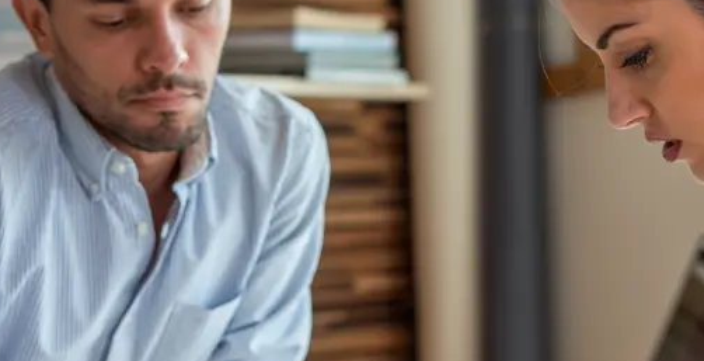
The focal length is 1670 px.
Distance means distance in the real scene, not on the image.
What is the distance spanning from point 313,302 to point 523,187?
52 centimetres

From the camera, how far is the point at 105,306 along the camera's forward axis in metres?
1.89

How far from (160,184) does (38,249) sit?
0.23m

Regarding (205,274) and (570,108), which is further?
(570,108)

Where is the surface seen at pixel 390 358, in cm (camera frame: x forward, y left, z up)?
(384, -9, -41)

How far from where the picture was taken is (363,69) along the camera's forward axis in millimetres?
3615

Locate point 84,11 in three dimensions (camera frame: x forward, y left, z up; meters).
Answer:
(1.91, 0.31, 0.19)

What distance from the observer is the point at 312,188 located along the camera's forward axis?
214cm

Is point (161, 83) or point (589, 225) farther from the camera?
point (589, 225)

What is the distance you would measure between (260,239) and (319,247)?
133 mm

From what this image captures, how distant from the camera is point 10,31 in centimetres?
327

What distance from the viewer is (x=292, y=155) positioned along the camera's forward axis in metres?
2.10

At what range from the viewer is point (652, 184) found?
3478mm

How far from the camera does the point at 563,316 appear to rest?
376 centimetres

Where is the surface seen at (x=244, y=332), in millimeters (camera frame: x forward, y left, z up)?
(2033, 131, -185)

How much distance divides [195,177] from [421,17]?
182cm

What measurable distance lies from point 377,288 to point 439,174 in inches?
12.1

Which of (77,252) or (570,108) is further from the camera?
(570,108)

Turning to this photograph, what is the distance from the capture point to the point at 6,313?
184 cm

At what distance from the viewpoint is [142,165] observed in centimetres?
199

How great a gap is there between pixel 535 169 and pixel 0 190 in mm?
1957
